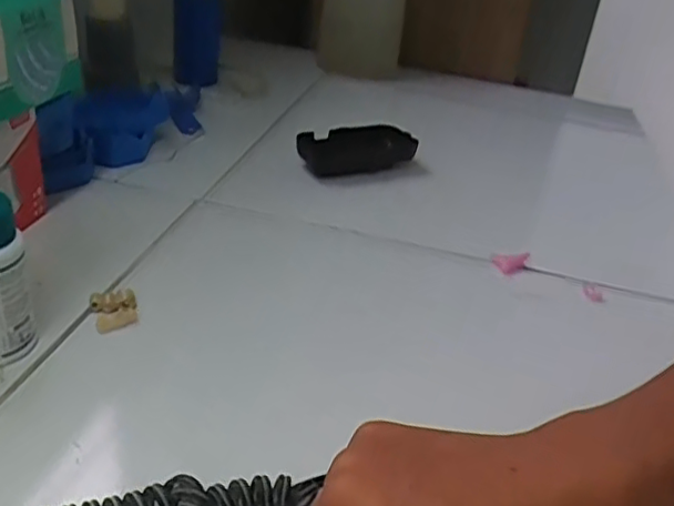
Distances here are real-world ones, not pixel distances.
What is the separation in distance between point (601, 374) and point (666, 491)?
287mm

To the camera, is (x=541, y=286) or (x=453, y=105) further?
(x=453, y=105)

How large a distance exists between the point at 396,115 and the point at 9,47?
2.176 ft

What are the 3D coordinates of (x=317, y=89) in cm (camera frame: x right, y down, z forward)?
(-2.5, -21.4, 89.2)

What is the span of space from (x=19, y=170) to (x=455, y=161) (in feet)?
2.52

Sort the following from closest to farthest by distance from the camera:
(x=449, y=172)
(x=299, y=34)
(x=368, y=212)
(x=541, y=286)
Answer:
(x=541, y=286), (x=368, y=212), (x=299, y=34), (x=449, y=172)

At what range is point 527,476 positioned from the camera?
0.707 ft

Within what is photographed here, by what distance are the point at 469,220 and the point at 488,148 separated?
0.22 m

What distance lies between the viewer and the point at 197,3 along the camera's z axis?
0.73m

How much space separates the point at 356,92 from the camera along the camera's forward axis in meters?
0.87

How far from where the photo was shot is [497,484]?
211 millimetres

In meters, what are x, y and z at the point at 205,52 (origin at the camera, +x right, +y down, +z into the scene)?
(-0.144, -0.219, 0.746)

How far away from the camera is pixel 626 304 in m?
0.47

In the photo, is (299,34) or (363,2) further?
(299,34)

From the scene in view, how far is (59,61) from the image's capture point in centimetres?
42.1

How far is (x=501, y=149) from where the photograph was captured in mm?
1033

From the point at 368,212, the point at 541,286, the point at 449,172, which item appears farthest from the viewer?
the point at 449,172

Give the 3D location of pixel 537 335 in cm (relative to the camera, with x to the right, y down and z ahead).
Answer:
(14.3, 5.9, 48.5)

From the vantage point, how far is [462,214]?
1266 mm

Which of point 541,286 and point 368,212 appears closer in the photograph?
point 541,286

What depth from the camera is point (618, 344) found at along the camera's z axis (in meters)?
0.48

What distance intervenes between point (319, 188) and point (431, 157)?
1.734 ft
